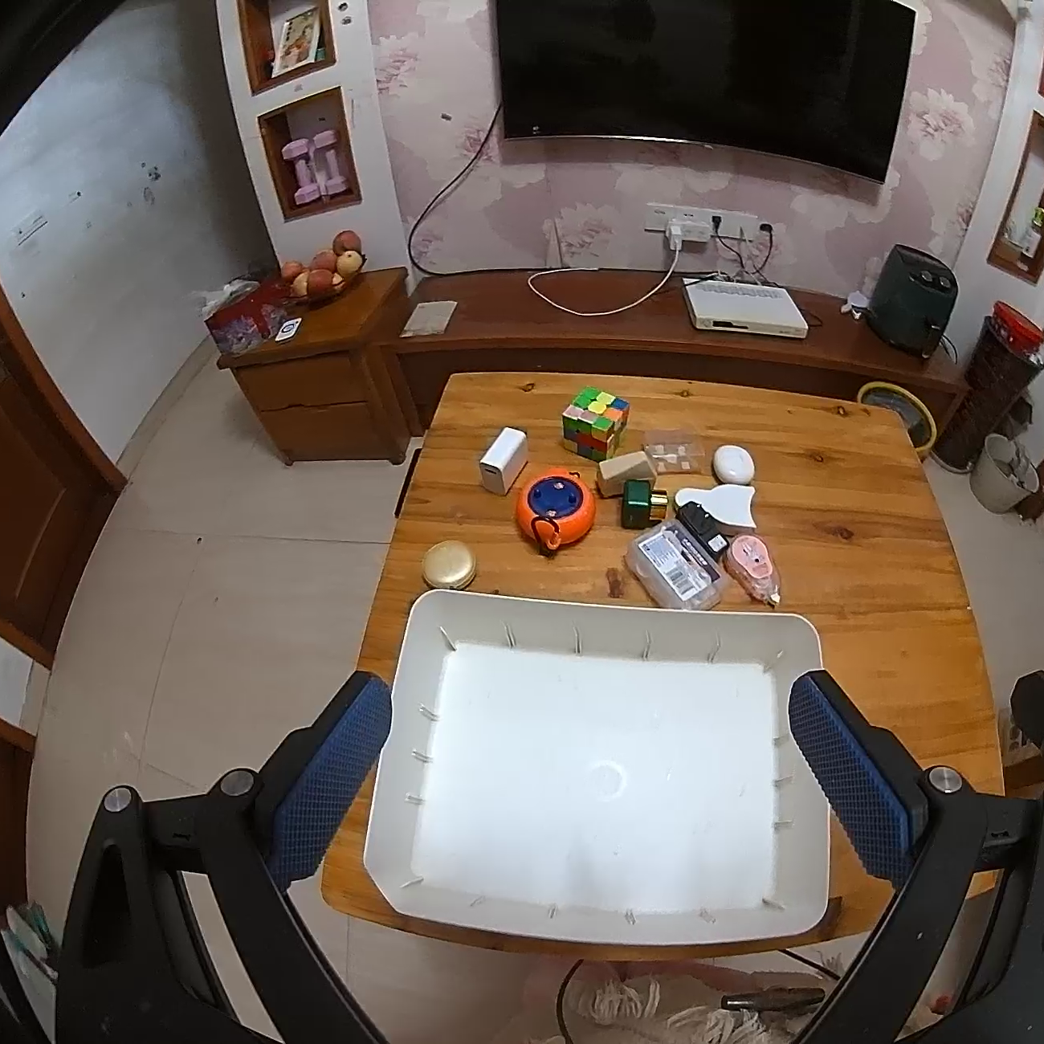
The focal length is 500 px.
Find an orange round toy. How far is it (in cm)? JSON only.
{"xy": [554, 512], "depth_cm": 49.9}
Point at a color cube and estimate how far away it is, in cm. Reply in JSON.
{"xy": [594, 418], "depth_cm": 55.2}
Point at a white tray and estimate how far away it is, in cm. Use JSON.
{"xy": [590, 773], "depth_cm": 40.0}
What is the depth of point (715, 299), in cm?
122.7
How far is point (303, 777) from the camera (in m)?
0.072
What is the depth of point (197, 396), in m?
1.750
